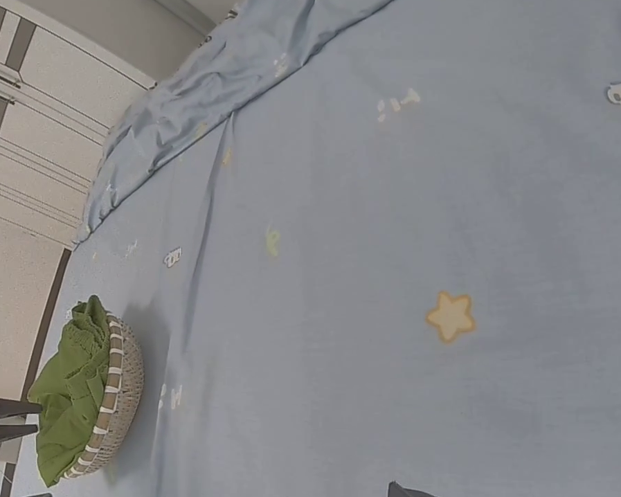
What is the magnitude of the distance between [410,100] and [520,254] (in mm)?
210

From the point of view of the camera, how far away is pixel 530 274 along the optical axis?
0.238m

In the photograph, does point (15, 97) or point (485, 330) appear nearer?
point (485, 330)

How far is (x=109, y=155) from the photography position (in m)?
1.025

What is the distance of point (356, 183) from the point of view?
379mm

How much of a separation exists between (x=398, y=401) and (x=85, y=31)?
1.390 metres

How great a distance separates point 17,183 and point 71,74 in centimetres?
86.3

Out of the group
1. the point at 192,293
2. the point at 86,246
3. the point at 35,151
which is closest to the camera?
the point at 192,293

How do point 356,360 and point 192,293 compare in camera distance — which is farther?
point 192,293

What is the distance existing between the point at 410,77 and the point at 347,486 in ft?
1.326

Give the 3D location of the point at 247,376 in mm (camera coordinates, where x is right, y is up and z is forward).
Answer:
(-61, -129, 345)

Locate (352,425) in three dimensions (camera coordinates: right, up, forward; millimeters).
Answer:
(37, -132, 259)

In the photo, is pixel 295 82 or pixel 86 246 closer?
pixel 295 82

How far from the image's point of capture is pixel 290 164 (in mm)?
468

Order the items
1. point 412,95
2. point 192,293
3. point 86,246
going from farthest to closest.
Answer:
point 86,246, point 192,293, point 412,95

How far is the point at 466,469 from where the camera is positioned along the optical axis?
0.653 feet

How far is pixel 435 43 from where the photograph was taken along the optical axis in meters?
0.400

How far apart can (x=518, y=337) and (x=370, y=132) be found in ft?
0.851

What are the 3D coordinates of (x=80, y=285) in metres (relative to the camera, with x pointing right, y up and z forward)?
(-0.664, -0.088, 0.906)

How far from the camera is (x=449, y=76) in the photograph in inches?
14.36

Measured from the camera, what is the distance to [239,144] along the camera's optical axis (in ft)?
1.919

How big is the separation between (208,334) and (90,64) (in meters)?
1.200

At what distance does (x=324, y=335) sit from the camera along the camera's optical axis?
0.315m
